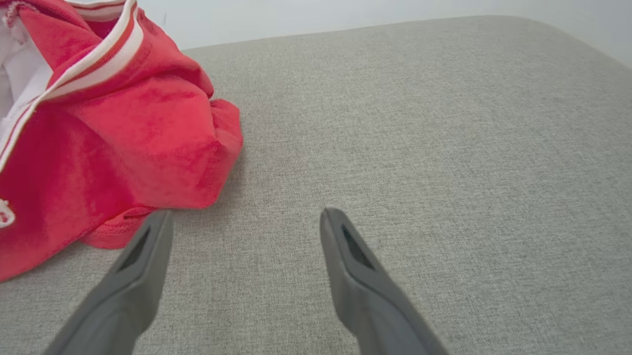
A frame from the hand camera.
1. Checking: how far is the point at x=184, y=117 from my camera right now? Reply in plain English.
The point at x=184, y=117 appears at a camera distance of 18.5 centimetres.
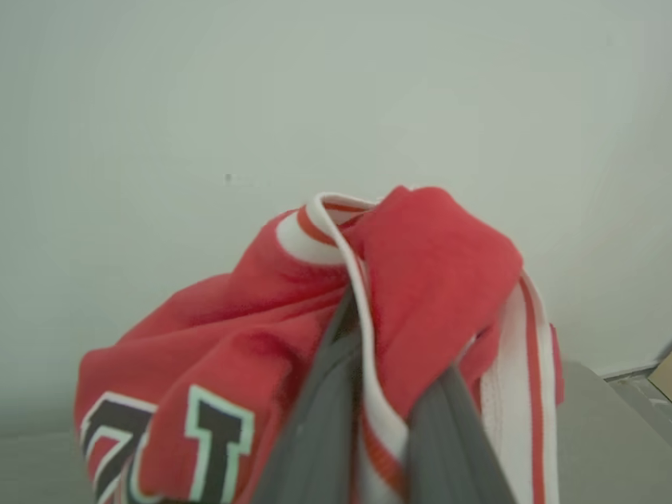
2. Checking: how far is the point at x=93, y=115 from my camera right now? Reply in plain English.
The point at x=93, y=115 appears at a camera distance of 36.7 centimetres.
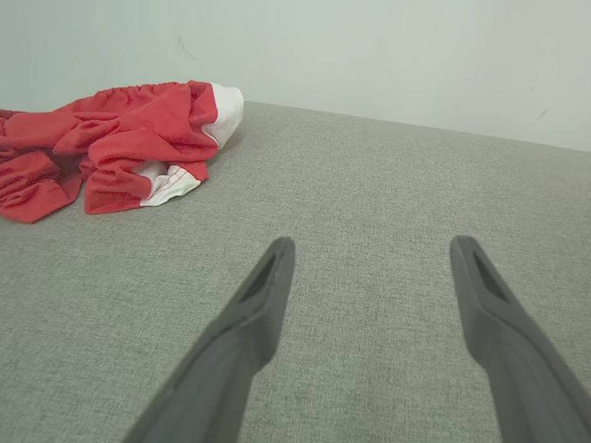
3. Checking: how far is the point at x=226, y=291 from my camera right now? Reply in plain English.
The point at x=226, y=291 appears at a camera distance of 23.6 centimetres.
